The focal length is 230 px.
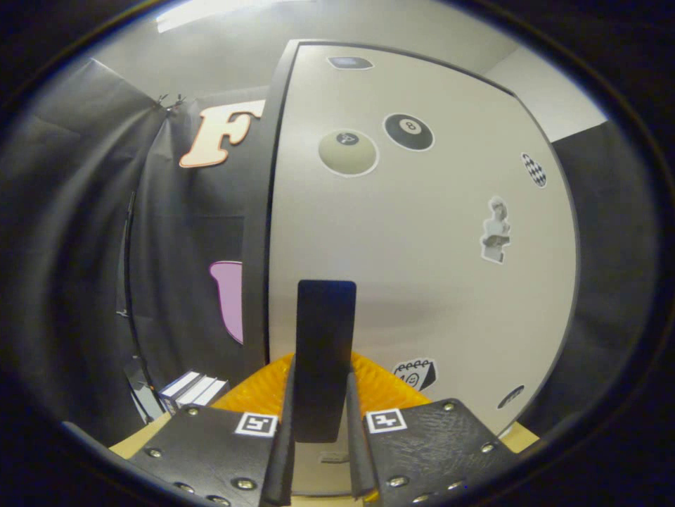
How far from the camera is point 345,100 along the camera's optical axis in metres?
0.174

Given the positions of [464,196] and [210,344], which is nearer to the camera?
[464,196]

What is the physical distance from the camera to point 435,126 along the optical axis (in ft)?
0.594

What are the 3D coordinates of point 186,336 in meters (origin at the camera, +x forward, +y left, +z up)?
(0.539, 0.447, -0.280)

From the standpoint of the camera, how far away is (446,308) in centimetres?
16.6

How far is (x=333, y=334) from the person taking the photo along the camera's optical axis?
107mm

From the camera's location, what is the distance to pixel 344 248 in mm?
159

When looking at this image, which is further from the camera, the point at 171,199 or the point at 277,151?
the point at 171,199

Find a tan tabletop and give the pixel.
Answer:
[136, 439]

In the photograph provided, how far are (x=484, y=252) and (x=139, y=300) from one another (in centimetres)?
85.3

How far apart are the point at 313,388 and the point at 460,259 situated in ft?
0.508

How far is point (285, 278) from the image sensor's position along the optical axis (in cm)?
15.3

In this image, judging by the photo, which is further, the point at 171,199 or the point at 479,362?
the point at 171,199

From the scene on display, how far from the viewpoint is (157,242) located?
544 mm

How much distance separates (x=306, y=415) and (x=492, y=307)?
187 mm

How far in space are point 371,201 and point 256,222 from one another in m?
0.086

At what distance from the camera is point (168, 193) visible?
556mm

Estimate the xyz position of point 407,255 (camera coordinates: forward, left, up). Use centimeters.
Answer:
(16.7, -5.2, -0.1)
